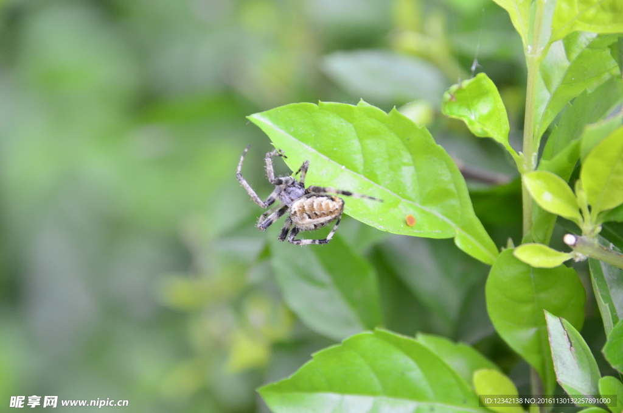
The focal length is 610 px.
Input: Give me the range from the camera to the green leaf at pixel (381,169).
A. 6 cm
B. 11 cm
Output: B.
Input: With the gripper opened to 4 cm, will the green leaf at pixel (381,169) fit between the fingers?
A. Yes
B. No
Output: A.
Input: Along its longest axis, how long is the green leaf at pixel (381,169)?
A. 21 cm
B. 5 cm
C. 10 cm
D. 2 cm
Output: B.
